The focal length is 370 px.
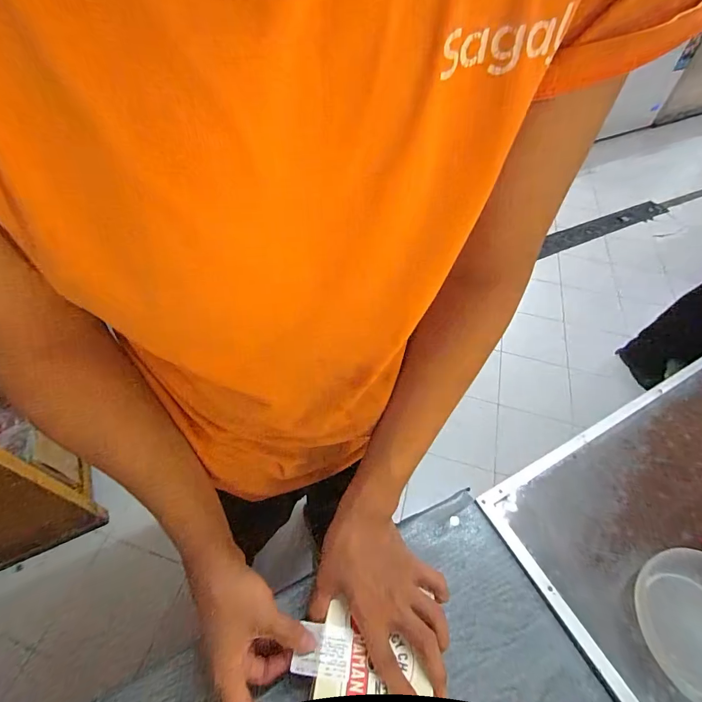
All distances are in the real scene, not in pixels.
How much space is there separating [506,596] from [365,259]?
0.442 m

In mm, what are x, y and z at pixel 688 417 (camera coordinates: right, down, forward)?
(554, 109, 601)

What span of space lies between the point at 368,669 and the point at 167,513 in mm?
241

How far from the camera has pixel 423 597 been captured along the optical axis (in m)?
0.368

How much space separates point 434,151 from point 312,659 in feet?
1.453

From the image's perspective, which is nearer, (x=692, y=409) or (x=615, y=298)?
(x=692, y=409)

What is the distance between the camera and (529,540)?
1.554 feet

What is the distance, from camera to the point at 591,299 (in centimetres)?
207.5

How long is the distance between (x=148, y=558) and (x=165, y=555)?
0.052 metres

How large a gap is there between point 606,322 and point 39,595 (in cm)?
260.5

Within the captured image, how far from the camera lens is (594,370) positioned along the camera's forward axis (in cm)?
185.9

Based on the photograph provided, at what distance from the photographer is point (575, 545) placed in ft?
1.572

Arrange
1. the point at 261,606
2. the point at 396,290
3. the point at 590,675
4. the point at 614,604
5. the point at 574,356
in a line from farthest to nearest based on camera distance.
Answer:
the point at 574,356 → the point at 614,604 → the point at 590,675 → the point at 261,606 → the point at 396,290

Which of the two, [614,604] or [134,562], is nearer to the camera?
[614,604]

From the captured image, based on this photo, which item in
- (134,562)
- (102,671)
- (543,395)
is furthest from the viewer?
(543,395)

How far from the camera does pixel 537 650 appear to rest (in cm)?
40.5

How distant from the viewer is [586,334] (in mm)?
1985

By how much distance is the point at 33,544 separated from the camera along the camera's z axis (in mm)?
1113

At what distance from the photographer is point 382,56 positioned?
151mm

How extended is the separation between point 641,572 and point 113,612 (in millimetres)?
1341

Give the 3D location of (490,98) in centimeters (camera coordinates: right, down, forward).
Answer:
(6.7, -12.1, 17.5)

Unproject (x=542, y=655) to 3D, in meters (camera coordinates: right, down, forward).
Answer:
(0.210, 0.334, 0.402)

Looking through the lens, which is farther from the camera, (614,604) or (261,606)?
(614,604)
